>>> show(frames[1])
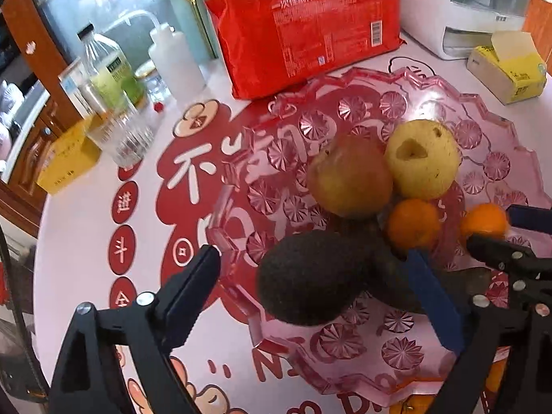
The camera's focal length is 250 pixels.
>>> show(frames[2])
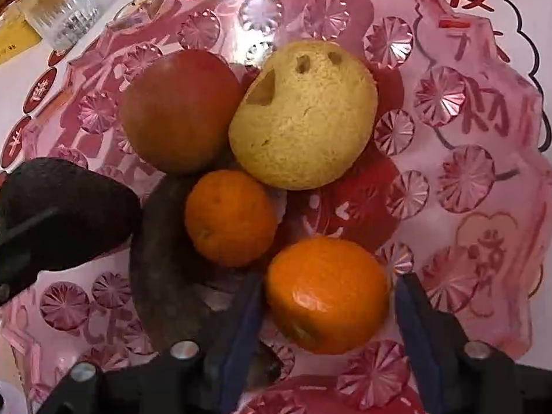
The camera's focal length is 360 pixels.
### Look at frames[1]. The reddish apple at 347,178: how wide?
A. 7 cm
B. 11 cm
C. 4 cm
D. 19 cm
A

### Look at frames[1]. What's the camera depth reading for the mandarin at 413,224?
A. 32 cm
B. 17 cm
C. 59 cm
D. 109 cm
B

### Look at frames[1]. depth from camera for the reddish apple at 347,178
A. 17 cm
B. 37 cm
A

